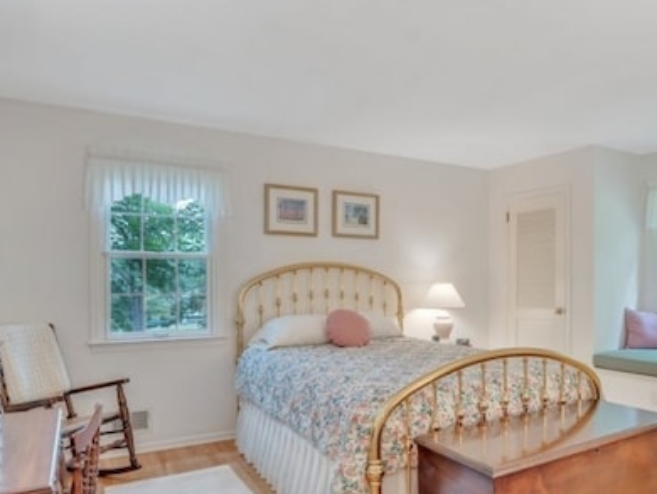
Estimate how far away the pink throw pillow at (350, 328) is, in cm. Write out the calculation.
Edge pixels: (325, 328), (370, 328)
Physical size ≈ 34.6 cm
Size in pixels = 370 - 325 = 45 px
Focal length ≈ 530 px
Distance from the camera = focal length × physical size / size in pixels = 530 × 34.6 / 45 = 407.5 cm
